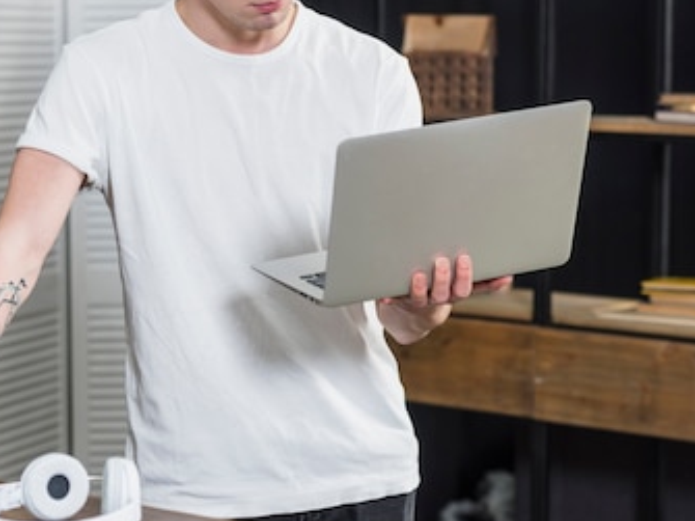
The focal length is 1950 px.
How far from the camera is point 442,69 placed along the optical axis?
4669 mm

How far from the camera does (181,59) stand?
8.39 ft

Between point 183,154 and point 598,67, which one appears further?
point 598,67

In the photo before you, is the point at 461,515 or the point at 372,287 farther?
the point at 461,515

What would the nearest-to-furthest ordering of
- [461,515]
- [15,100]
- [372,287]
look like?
[372,287], [15,100], [461,515]

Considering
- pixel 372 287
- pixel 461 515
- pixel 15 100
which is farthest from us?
pixel 461 515

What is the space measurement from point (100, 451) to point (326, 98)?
226 centimetres

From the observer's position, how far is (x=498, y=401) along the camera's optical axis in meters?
4.48

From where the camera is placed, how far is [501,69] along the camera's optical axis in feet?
20.2

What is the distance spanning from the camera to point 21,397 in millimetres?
4527

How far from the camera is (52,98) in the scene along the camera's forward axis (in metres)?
2.51

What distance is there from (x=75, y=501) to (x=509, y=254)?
0.66 metres

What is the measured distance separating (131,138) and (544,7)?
79.4 inches

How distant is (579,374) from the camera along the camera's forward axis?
4.36 meters

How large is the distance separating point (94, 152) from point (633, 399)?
6.71 ft

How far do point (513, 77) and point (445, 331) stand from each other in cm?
179

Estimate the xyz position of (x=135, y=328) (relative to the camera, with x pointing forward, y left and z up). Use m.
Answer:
(2.58, 0.28, -0.09)

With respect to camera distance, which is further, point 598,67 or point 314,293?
point 598,67

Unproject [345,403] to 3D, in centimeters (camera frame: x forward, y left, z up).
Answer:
(258, 0, -19)

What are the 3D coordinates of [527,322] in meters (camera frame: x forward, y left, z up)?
(4.46, -0.41, -0.14)

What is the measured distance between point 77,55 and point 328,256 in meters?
0.49

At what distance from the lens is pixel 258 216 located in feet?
8.37

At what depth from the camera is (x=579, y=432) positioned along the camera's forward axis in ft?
15.8
